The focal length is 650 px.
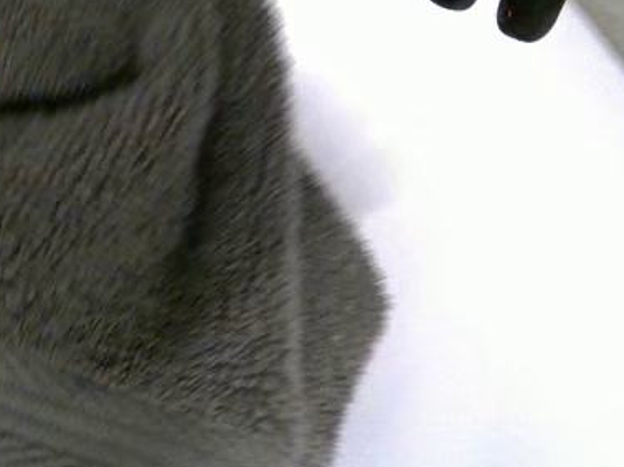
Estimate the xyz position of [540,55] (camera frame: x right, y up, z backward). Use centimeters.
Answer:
(16.7, 13.1, -48.0)

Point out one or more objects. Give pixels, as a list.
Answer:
- towel [119, 241]

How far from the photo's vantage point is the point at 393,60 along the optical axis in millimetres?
379

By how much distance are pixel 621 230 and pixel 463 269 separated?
159 mm

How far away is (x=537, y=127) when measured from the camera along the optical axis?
0.43 meters

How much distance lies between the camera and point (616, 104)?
0.50 metres

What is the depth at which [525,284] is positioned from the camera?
1.148ft

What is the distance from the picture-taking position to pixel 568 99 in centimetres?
47.0

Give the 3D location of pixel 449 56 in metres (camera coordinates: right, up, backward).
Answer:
(0.087, 0.113, -0.413)

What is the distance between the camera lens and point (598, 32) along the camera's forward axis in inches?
21.57

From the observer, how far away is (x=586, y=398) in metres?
0.33

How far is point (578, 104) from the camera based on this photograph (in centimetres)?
47.4

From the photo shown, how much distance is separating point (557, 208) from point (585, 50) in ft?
0.63

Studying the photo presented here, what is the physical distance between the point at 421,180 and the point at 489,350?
0.299ft

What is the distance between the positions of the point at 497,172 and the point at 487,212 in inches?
1.35
